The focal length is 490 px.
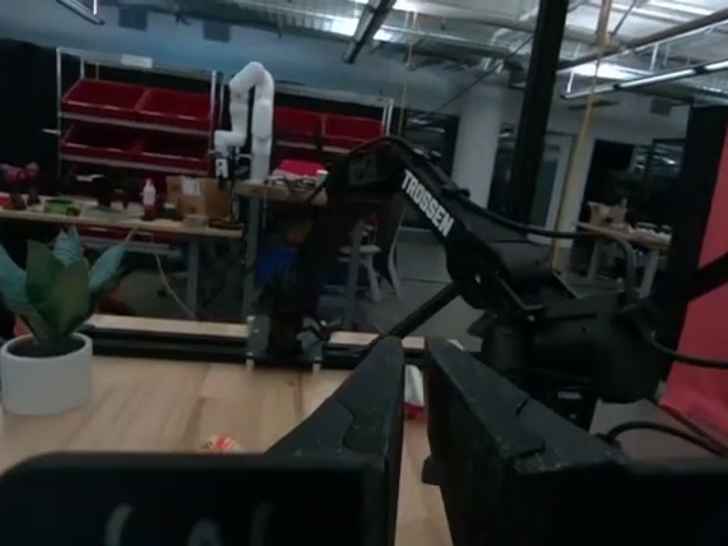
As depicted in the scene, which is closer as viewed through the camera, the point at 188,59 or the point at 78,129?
the point at 78,129

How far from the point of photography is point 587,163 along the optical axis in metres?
5.232

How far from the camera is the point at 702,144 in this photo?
2526mm

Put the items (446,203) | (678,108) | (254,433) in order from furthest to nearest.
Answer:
1. (678,108)
2. (254,433)
3. (446,203)

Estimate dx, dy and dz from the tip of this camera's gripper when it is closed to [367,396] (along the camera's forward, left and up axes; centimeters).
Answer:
(-3.4, 1.2, 0.1)

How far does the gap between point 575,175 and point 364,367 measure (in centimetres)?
570.9

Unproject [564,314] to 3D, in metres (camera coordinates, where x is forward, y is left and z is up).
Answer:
(0.362, -0.150, -0.031)

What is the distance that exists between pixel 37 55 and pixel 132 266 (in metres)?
1.614

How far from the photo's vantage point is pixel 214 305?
328.8cm

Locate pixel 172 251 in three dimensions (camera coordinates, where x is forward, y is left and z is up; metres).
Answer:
(3.486, 1.352, 0.154)

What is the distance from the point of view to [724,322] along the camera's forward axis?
245.0 centimetres

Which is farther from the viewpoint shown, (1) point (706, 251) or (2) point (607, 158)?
(2) point (607, 158)

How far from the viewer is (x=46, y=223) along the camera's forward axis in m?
2.685

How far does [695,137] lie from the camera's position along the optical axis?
2.586 meters

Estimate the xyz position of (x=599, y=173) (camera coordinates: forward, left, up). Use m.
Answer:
(5.305, -2.582, 1.087)

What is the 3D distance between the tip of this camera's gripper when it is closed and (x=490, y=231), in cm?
35.8

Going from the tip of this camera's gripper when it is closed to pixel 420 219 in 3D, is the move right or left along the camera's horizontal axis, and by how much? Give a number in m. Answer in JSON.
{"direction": "right", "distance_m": 0.045}

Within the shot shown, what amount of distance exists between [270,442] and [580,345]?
0.404 meters

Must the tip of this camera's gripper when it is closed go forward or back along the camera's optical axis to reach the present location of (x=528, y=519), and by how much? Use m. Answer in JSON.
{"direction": "back", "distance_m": 0.054}

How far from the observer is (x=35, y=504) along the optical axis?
3.5 cm

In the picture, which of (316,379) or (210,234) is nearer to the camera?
(316,379)

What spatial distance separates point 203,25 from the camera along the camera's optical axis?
191.79 inches

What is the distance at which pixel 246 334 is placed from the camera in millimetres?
900

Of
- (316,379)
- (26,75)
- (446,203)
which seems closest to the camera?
(446,203)

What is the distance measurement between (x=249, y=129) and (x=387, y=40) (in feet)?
9.411

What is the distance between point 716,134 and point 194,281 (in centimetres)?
308.4
